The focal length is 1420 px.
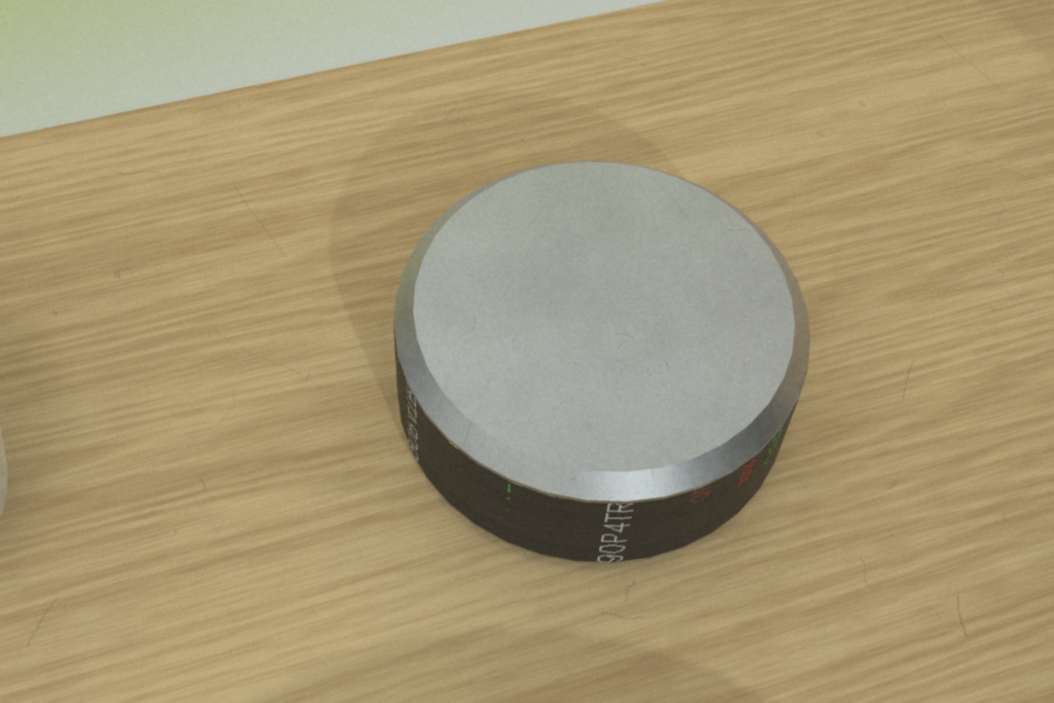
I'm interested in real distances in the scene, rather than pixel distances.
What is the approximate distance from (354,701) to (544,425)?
6.5 centimetres

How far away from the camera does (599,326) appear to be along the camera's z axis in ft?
0.929

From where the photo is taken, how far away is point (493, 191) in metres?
0.302

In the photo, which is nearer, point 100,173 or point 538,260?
point 538,260

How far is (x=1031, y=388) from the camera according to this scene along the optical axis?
32.2 cm

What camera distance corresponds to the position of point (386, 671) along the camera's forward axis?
0.278 m

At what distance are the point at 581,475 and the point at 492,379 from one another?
2.6cm

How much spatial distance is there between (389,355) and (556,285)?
5.0 centimetres

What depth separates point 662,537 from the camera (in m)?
0.282

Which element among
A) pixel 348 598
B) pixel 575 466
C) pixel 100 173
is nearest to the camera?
pixel 575 466

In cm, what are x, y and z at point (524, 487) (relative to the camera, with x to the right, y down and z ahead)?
(0.0, 2.6, 26.8)

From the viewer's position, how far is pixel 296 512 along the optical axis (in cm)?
29.6

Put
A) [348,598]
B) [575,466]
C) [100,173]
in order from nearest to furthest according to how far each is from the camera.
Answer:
[575,466], [348,598], [100,173]

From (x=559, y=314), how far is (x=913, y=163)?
0.408ft

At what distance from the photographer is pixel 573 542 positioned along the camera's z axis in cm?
28.0

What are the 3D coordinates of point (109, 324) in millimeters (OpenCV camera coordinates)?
(-94, -6, 321)

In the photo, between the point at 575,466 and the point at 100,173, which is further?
the point at 100,173

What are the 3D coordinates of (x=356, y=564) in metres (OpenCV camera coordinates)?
(-0.035, 0.044, 0.290)

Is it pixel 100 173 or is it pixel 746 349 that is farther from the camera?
pixel 100 173

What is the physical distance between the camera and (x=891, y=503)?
303mm

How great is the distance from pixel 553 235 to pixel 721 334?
4.1 cm

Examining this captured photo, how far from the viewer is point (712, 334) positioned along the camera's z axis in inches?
11.15

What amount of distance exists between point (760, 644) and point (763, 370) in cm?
5.5
